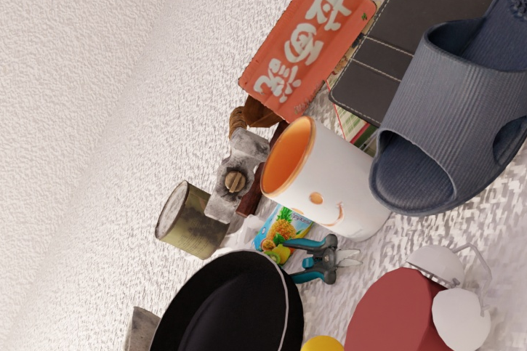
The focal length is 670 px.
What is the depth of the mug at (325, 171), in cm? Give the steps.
Endpoints: (271, 149), (390, 213)
Real size ≈ 12.8 cm
Size in pixels = √((390 − 271)² + (213 − 149)²) = 135 px
Depth = focal length × real size / size in pixels = 670 × 12.8 / 135 = 63.5 cm
